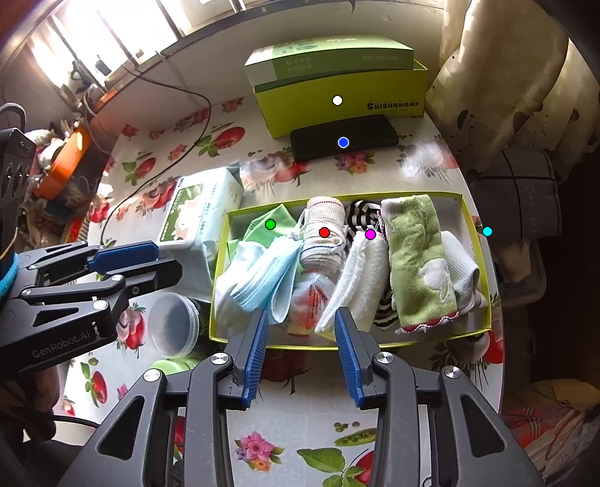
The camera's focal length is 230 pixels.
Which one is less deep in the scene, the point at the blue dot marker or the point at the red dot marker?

The point at the red dot marker.

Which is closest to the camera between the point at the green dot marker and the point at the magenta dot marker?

The point at the magenta dot marker.

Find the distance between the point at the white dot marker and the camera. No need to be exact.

12 in.

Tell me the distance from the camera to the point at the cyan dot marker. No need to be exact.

16 in.

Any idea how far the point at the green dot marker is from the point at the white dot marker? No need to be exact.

9 in.

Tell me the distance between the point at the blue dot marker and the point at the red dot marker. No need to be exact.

7 in.

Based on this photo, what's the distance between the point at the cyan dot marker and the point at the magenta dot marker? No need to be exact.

17 in.

